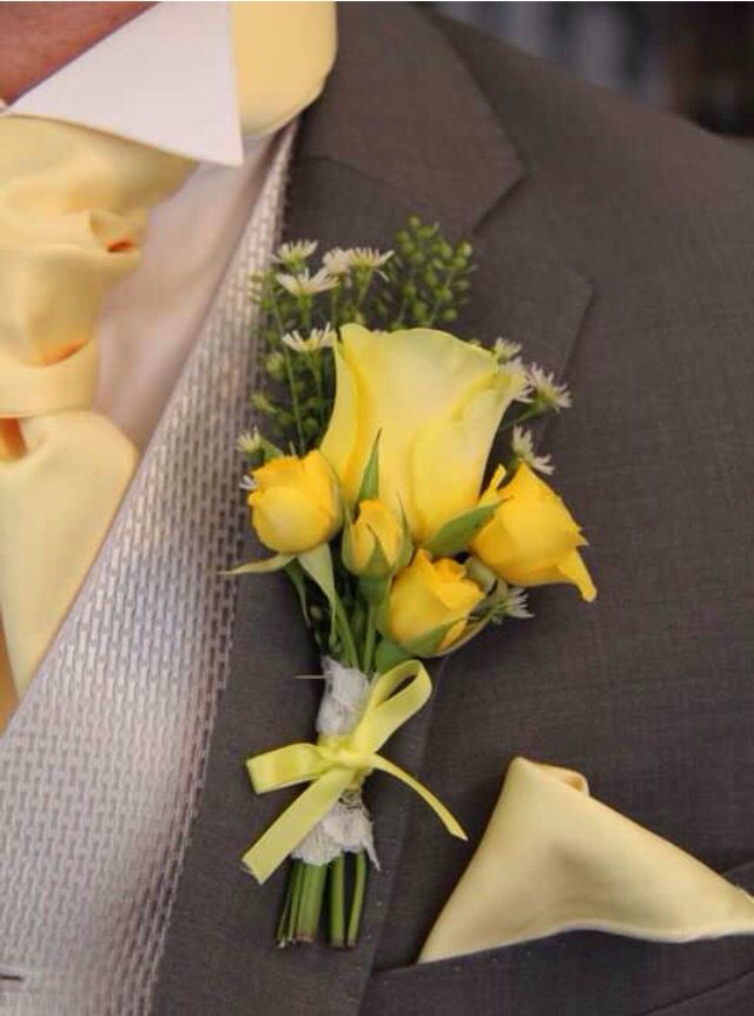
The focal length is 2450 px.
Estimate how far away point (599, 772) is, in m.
0.457
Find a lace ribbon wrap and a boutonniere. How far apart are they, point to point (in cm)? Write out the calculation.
Lace ribbon wrap: at (350, 803), depth: about 43.7 cm
Boutonniere: at (384, 530), depth: about 40.8 cm
Difference across the image: about 4.9 cm
Depth difference = 43.7 - 40.8 = 2.9 cm
Straight-line distance = sqrt(difference across the image^2 + depth difference^2) = sqrt(4.9^2 + 2.9^2) = 5.7 cm
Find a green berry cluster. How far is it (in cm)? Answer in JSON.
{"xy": [423, 279], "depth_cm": 48.0}
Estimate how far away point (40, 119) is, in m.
0.476
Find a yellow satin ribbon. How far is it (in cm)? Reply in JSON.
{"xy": [341, 766], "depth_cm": 43.3}
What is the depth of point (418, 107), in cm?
52.2
